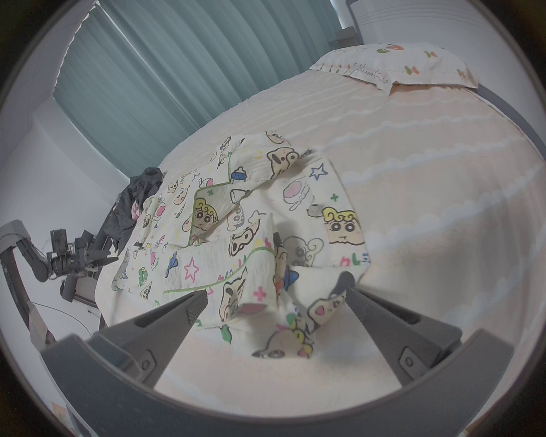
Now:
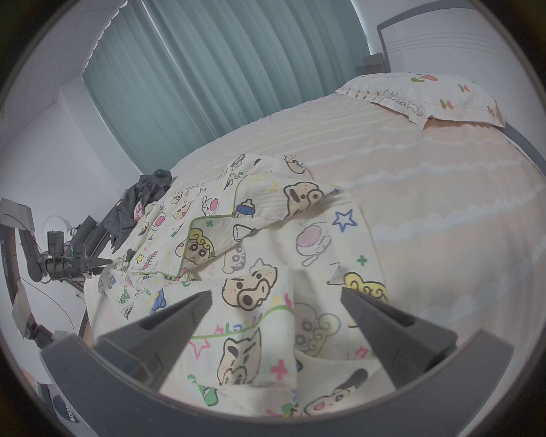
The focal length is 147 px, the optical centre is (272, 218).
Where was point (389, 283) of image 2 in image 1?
[358, 210]
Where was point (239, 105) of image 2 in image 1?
[217, 93]
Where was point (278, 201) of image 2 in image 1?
[263, 165]
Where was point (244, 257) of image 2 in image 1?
[243, 215]
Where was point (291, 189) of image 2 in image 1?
[272, 154]
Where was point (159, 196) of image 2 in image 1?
[154, 191]
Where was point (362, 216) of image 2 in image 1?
[331, 166]
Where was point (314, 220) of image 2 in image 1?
[296, 177]
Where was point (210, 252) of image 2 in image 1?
[213, 217]
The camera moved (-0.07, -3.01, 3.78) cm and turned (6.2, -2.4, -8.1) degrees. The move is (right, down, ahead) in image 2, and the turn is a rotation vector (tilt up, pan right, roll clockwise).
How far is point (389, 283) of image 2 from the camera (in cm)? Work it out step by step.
In image 1: (358, 210)
Lens distortion: too large to triangulate
Depth ≈ 8.5 cm
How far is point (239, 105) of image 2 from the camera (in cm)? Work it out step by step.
In image 1: (217, 93)
Lens distortion: too large to triangulate
Depth ≈ 116.9 cm
